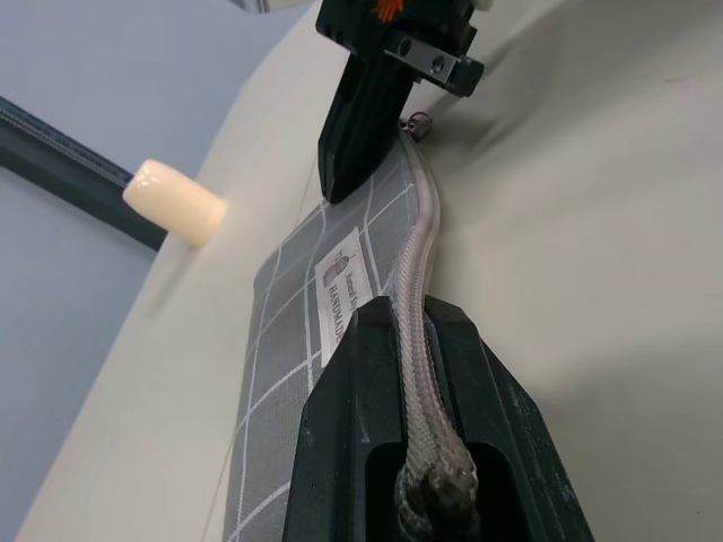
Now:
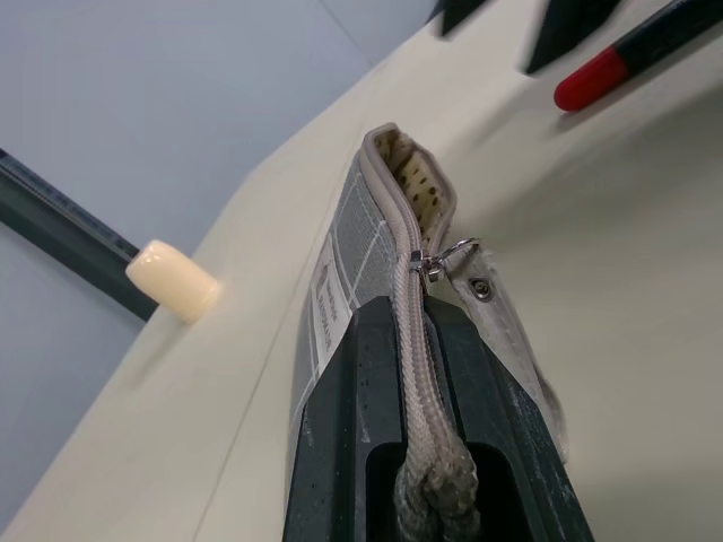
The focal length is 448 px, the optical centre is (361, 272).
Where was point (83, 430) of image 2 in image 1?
[113, 358]
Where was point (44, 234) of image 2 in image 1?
[43, 171]
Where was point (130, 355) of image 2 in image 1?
[147, 283]
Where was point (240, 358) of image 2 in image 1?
[250, 275]
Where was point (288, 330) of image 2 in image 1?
hidden
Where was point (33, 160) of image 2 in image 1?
[14, 92]
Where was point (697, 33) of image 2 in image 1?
out of view
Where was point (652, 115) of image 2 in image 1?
out of view
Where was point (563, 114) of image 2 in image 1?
out of view
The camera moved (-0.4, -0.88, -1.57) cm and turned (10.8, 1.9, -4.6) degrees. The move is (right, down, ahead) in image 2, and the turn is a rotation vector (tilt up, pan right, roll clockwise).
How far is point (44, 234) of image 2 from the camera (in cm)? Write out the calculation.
In image 1: (43, 171)
Lens distortion: small
With the camera's turn undone = (43, 171) rotated by (-10.8, -1.9, 4.6) degrees = (36, 230)
Disparity in x = 36 - 44 = -8 px, too small to triangulate
Estimated depth ≈ 80.0 cm
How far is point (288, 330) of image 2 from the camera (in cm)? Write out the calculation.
In image 1: hidden, so can't triangulate
Estimated depth ≈ 31.2 cm
